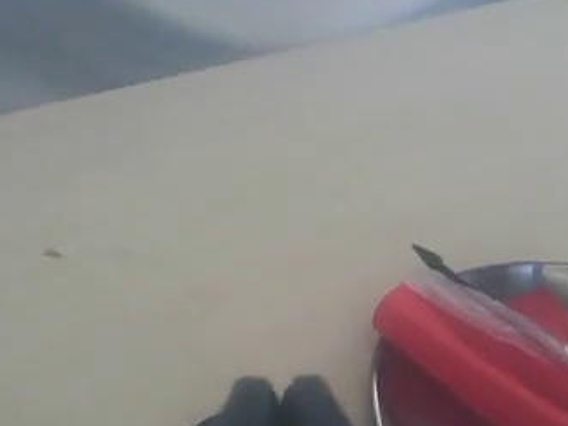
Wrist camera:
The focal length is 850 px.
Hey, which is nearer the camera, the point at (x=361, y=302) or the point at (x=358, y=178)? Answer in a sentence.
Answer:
Comparing the point at (x=361, y=302) and the point at (x=358, y=178), the smaller distance from the camera belongs to the point at (x=361, y=302).
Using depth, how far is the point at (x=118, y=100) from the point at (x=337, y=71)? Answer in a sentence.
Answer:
The distance from the point at (x=118, y=100) to the point at (x=337, y=71) is 21.8 centimeters.
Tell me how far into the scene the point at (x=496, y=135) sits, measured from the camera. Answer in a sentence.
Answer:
The estimated depth of the point at (x=496, y=135) from the camera is 73.2 centimeters.
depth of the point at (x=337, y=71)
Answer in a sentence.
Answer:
The distance from the camera to the point at (x=337, y=71) is 82.7 centimeters.
